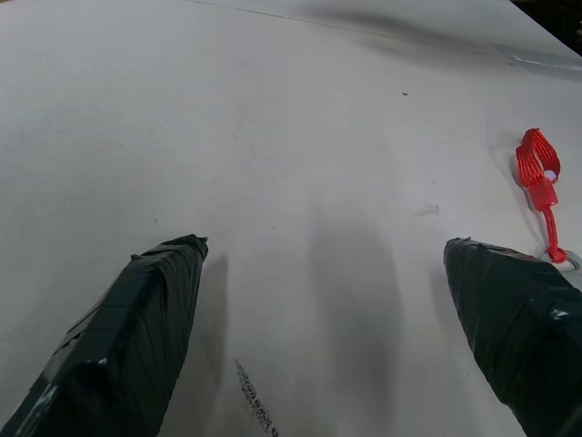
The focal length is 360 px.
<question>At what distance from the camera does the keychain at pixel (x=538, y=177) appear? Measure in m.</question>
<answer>0.176</answer>
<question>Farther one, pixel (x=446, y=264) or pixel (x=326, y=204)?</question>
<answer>pixel (x=326, y=204)</answer>
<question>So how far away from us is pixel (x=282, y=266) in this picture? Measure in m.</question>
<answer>0.122</answer>
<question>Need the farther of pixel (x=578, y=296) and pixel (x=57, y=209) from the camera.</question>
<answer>pixel (x=57, y=209)</answer>
